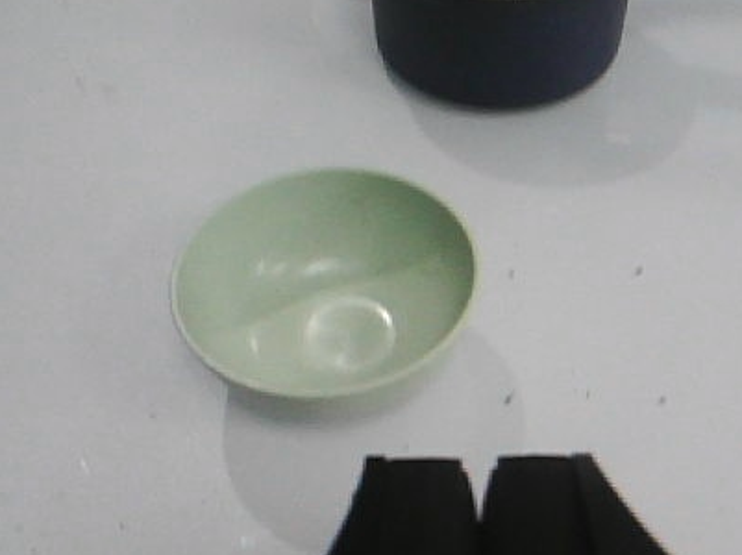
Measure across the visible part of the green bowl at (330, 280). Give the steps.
Real size ≈ 13.5 cm
Edges: (173, 283), (472, 283)
Size in pixels = 472 − 173 = 299 px
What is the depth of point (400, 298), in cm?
46.8
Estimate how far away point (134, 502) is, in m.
0.39
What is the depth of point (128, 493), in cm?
39.5
